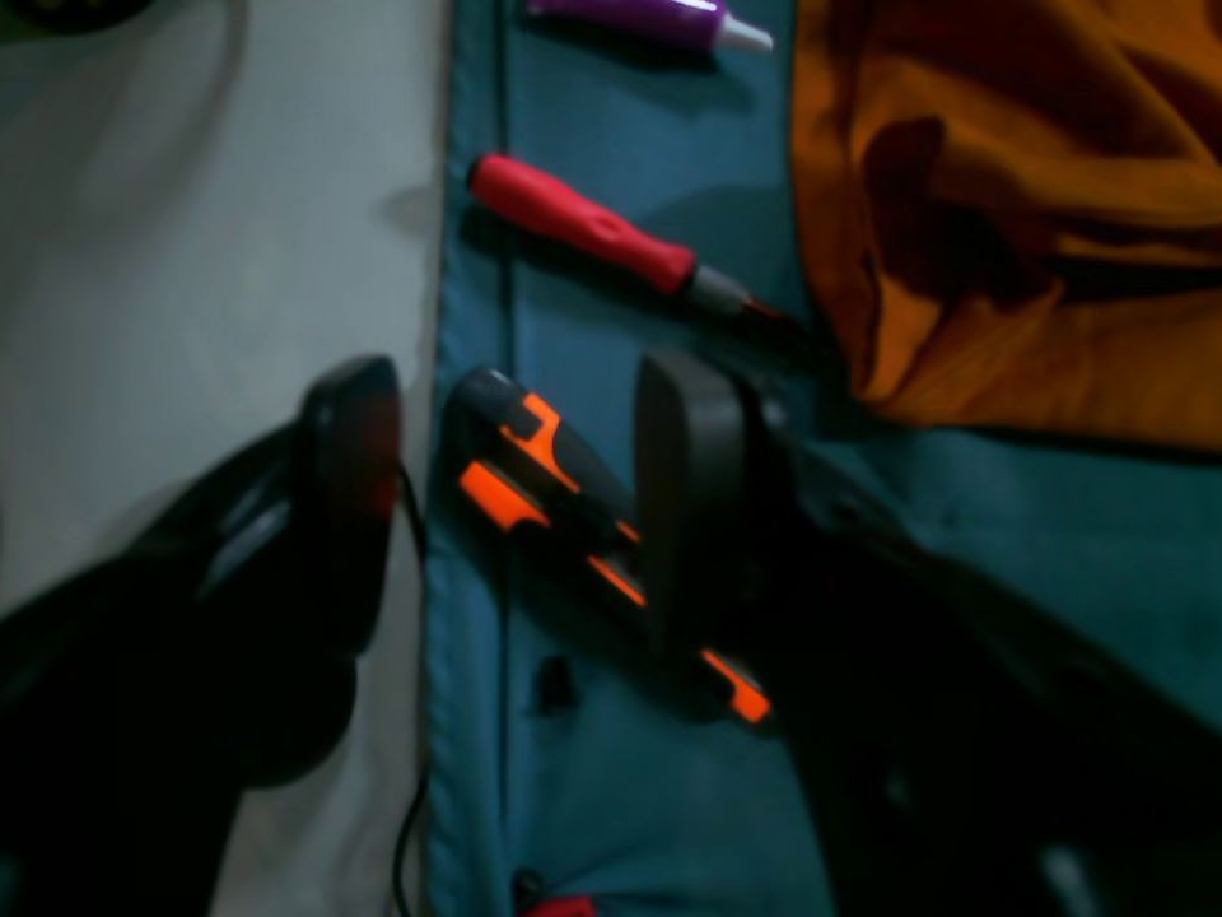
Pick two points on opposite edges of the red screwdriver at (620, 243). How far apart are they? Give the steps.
True size ≈ 12.7 cm
Opposite edges: (471, 169), (807, 337)
Apparent size = √((807 − 471)² + (337 − 169)²) = 376 px
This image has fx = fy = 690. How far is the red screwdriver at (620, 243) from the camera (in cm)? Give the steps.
Depth = focal length × true size ÷ apparent size = 690 × 12.7 ÷ 376 = 23.3 cm
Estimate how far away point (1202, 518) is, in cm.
23.1
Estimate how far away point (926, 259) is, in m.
0.22
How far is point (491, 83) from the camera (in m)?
0.25
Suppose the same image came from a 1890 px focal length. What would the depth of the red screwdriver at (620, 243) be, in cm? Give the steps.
Depth = focal length × true size ÷ apparent size = 1890 × 12.7 ÷ 376 = 63.8 cm
